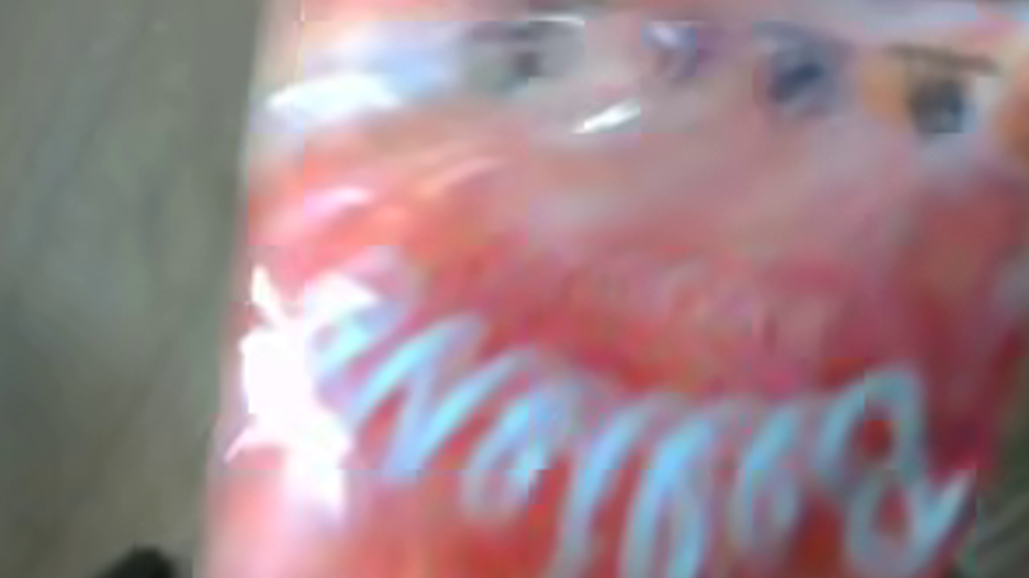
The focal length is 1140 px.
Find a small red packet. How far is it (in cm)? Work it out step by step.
Position in the image: (656, 187)
Edge pixels: (235, 354), (981, 473)
Apparent size = √((981 - 235)² + (473 - 354)²) = 755 px
Actual size ≈ 5.2 cm
Distance from the camera = focal length × actual size / apparent size = 1140 × 5.2 / 755 = 7.9 cm
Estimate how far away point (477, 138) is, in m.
0.077
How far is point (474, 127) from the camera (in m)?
0.077
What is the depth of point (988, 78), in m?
0.077
